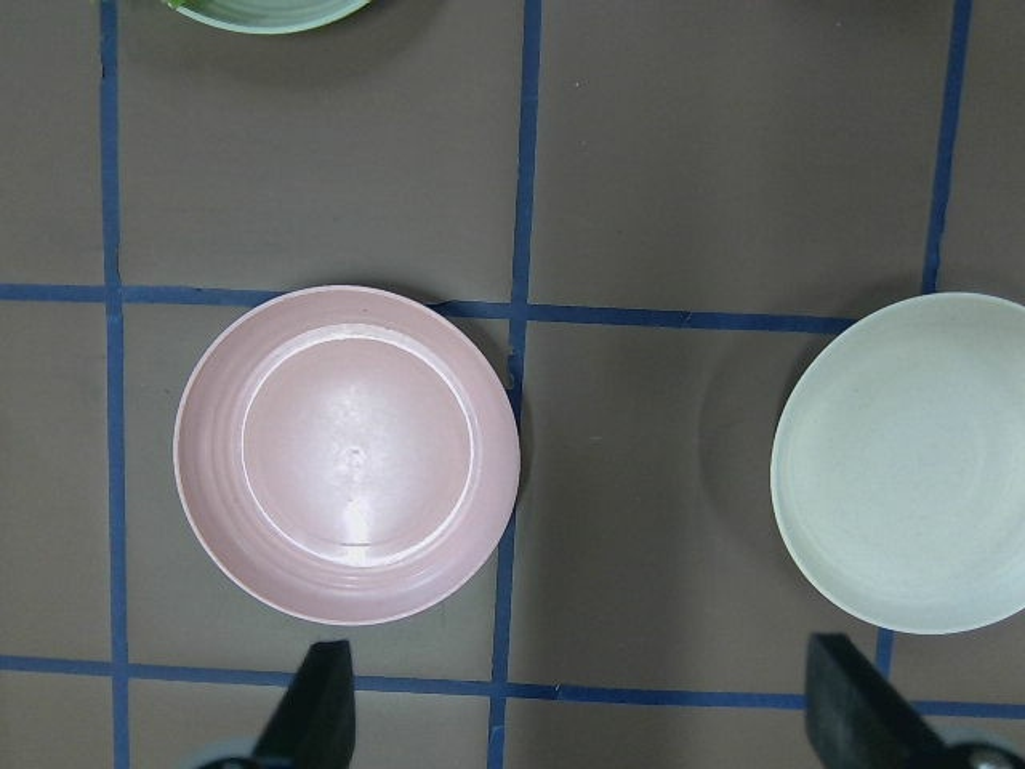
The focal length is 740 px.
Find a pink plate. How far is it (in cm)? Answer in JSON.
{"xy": [348, 455], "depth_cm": 46.0}
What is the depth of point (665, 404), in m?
0.46
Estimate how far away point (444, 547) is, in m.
0.46
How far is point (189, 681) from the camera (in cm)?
48.2
